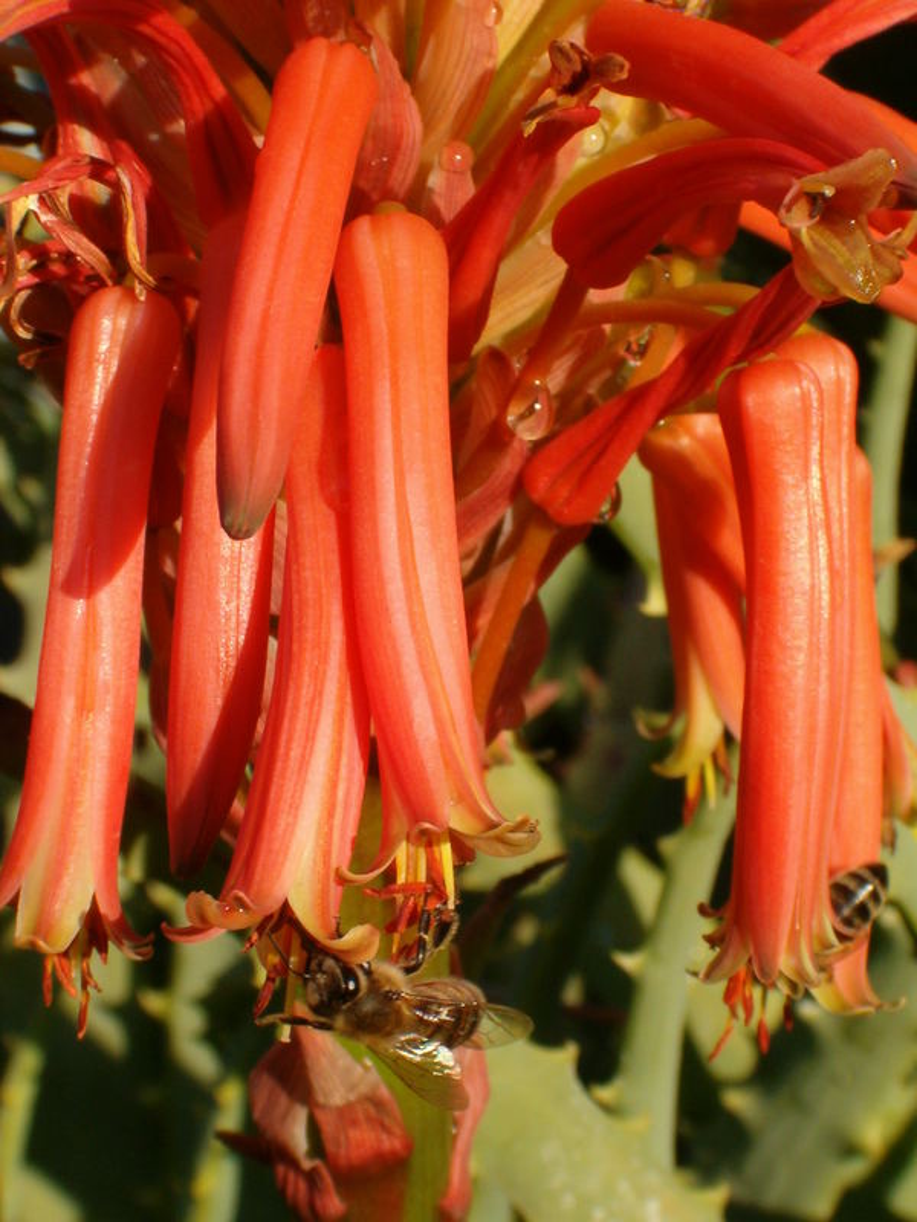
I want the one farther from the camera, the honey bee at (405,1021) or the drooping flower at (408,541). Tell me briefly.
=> That's the honey bee.
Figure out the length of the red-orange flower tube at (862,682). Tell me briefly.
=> Roughly 4 centimeters at its longest.
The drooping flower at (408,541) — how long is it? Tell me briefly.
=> My estimate is 4 centimeters.
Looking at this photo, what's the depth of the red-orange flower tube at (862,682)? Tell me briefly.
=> Depth: 15 centimeters.
